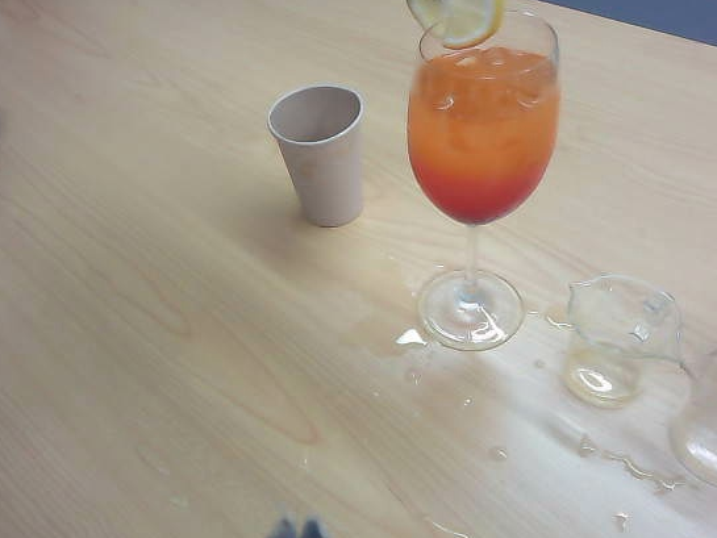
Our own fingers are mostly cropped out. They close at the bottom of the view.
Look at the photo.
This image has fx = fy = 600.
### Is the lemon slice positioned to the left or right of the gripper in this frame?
right

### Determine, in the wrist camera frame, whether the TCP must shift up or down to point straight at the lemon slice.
up

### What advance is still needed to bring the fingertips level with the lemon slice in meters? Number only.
0.261

